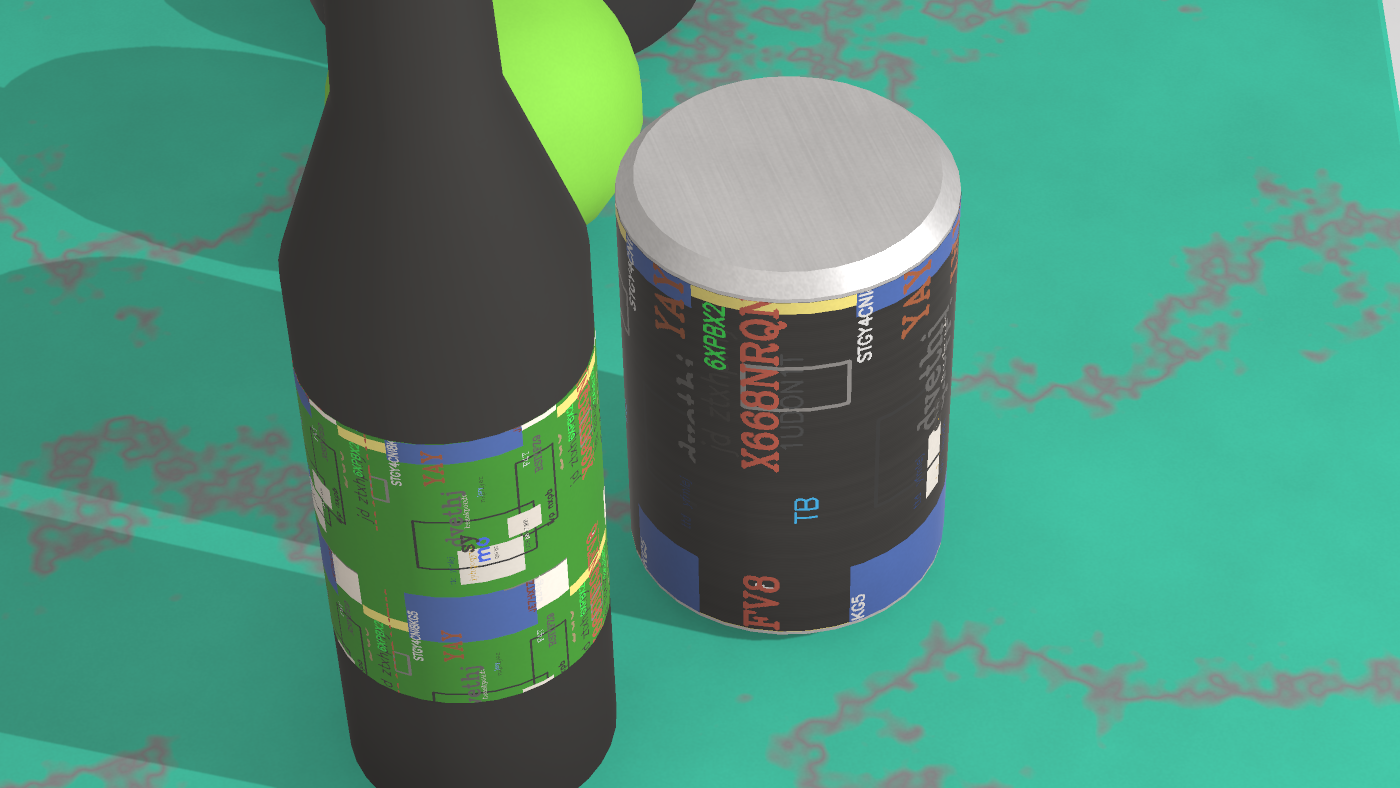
Query: Length of the can at (x=787, y=350) (m)? Leave out the unit.
Result: 0.126
Query: Depth reading at the can at (x=787, y=350) (m)? Leave out the unit.
Result: 0.621
Query: What gripper opening do I need for the can at (x=787, y=350) (m)? Leave out the unit.
Result: 0.072
